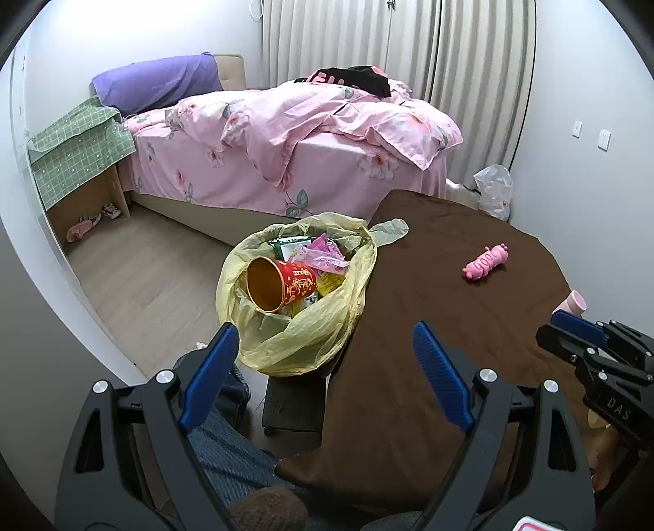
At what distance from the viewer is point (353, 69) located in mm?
752

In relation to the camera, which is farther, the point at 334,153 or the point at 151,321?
the point at 151,321

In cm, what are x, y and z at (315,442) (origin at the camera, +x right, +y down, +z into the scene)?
(-2.3, 50.9, 57.1)

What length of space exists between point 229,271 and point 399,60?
237.5 cm

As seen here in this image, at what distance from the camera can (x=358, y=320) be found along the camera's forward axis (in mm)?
302

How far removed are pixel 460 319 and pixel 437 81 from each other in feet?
7.339

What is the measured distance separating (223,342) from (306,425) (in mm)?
450

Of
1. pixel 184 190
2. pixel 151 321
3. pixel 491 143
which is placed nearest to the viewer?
pixel 151 321

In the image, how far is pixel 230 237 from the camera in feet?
3.531

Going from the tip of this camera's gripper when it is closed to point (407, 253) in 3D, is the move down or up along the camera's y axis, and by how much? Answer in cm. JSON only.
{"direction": "up", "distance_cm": 4.8}

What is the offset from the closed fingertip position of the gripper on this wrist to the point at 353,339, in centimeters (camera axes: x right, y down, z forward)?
(3.4, 5.5, 14.6)

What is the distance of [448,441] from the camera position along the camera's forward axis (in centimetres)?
18.1

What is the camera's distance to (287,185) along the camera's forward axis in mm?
767

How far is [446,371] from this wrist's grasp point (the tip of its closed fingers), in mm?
71

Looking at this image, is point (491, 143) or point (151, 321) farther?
point (491, 143)

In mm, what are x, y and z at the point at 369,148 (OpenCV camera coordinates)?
(121, -300, 613)

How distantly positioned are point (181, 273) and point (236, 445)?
93.8 centimetres

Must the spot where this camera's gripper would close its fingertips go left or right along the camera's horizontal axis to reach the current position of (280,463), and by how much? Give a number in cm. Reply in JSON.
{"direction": "left", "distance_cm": 3.9}

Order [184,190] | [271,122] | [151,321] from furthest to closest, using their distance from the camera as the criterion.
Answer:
[184,190]
[151,321]
[271,122]

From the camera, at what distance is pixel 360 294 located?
0.325 metres

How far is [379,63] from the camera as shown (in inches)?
68.40

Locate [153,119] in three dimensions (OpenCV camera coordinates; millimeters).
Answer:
(-1014, -841, 1057)

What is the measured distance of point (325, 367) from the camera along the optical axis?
293 mm

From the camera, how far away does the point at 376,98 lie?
2.658 feet

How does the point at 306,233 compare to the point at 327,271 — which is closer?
the point at 327,271

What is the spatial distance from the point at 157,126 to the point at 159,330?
3.449 feet

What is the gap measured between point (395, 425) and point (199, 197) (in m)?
1.111
